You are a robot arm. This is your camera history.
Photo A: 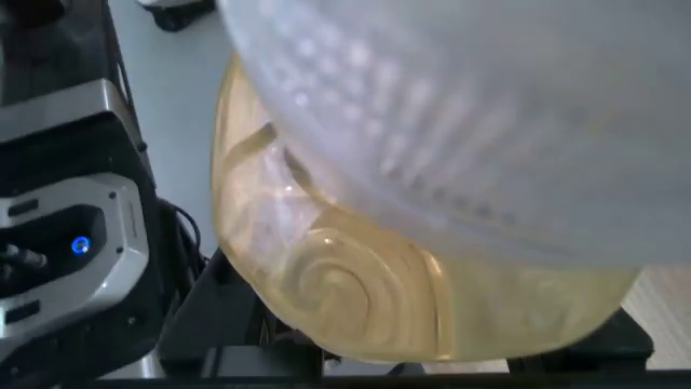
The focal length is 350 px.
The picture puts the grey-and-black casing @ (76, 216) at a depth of 32.7 centimetres.
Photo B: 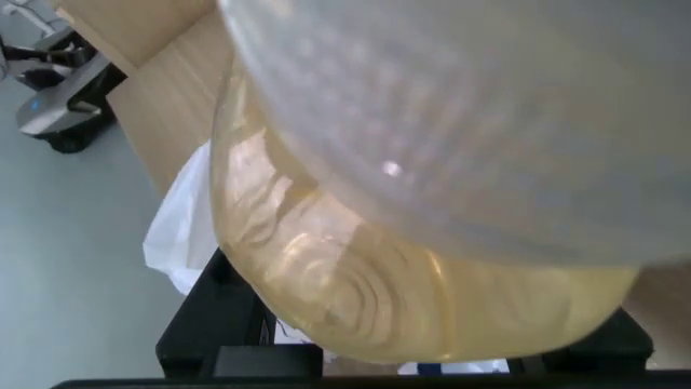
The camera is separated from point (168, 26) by 48.7 centimetres.
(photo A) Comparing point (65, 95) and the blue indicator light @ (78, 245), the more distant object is point (65, 95).
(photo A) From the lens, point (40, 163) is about 35.5 centimetres away.
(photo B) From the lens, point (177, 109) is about 41.8 centimetres away.
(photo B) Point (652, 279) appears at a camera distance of 21.2 centimetres.
